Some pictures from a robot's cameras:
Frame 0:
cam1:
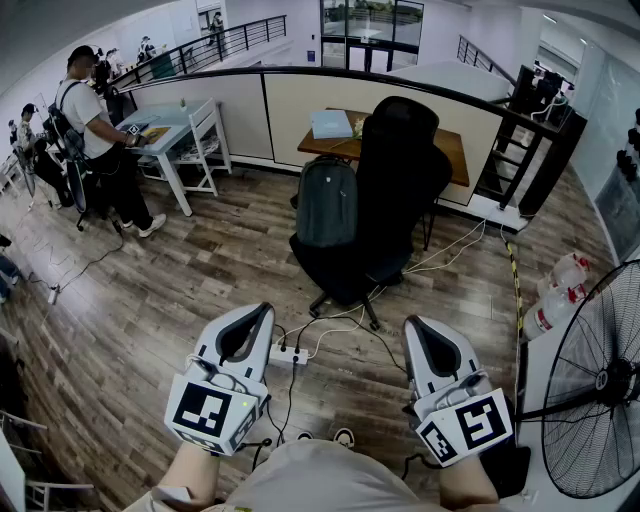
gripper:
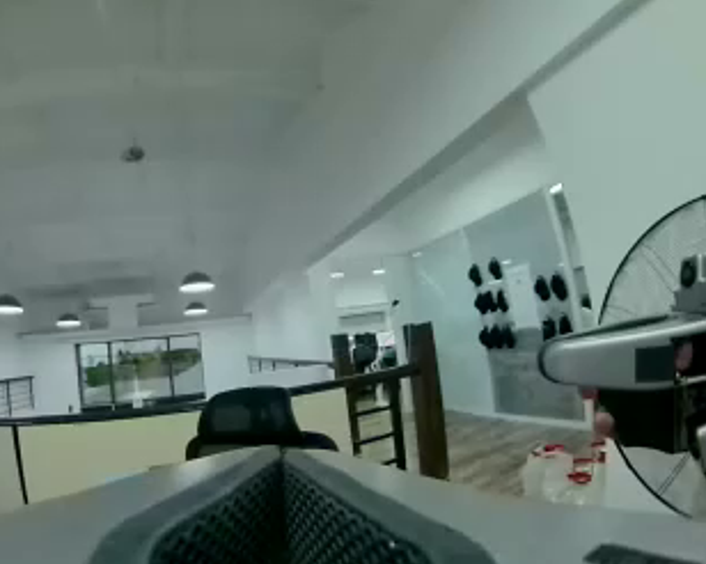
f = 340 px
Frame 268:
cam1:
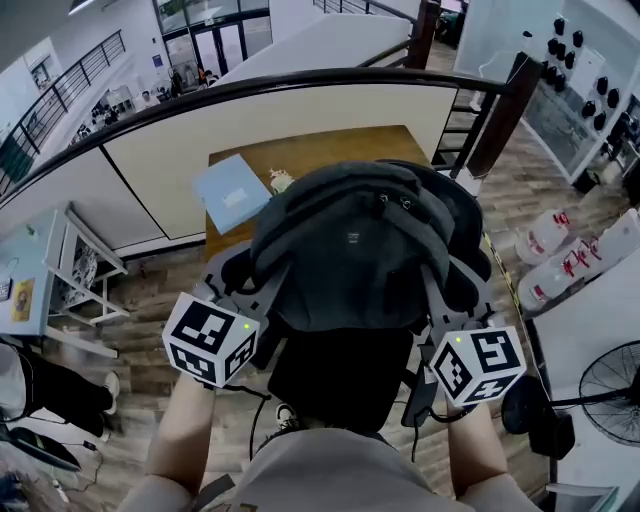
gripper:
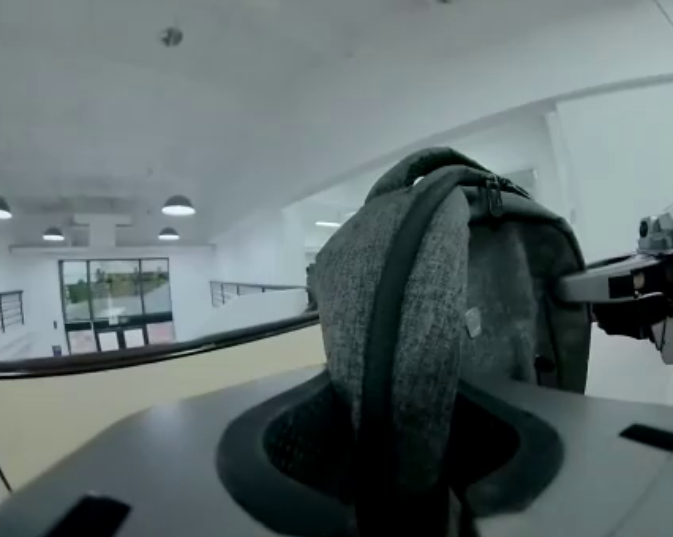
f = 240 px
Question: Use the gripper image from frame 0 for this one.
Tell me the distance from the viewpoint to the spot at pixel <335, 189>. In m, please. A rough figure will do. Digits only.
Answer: 2.9

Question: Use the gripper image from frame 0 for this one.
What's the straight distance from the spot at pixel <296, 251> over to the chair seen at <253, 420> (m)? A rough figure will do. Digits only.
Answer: 3.1

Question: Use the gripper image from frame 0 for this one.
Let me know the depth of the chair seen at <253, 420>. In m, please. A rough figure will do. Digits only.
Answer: 1.0

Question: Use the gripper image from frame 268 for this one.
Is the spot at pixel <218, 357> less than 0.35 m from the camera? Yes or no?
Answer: no

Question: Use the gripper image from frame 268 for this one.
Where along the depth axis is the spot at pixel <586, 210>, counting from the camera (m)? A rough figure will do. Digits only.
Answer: 0.8

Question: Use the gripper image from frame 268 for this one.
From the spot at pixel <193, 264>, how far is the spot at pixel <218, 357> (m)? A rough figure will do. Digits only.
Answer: 6.4

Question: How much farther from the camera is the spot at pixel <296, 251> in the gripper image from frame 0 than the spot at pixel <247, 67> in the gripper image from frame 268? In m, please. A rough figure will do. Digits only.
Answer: 1.8

